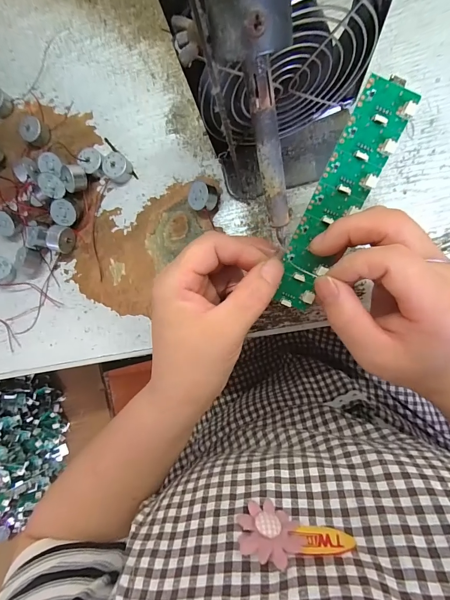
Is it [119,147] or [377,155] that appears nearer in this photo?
[377,155]

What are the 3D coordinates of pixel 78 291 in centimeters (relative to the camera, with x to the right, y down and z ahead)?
(-13.9, -0.8, 29.9)

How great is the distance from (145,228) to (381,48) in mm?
248

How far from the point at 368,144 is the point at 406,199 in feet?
0.31

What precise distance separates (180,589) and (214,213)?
0.26 meters

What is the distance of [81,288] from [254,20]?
0.26 m

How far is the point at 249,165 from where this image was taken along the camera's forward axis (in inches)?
10.52

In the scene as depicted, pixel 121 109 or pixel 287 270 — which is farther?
pixel 121 109

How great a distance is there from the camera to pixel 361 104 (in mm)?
174

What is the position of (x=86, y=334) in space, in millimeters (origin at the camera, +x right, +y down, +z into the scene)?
(-129, 32, 295)

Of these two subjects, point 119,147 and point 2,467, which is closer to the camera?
point 119,147

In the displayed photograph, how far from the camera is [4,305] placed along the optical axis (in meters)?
0.31

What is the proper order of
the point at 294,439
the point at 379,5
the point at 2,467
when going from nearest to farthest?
the point at 379,5, the point at 294,439, the point at 2,467

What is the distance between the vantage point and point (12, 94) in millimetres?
317

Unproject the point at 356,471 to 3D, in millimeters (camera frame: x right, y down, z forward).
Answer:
(87, 114, 210)

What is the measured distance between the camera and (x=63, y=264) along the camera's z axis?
302mm

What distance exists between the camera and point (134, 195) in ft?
0.96

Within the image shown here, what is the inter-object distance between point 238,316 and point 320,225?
0.08m

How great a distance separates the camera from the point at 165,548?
0.617 feet

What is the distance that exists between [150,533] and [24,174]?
1.018 ft

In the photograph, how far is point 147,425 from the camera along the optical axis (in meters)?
0.21

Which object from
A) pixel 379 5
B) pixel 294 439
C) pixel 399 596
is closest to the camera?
pixel 399 596

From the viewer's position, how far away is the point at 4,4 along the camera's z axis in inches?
12.82
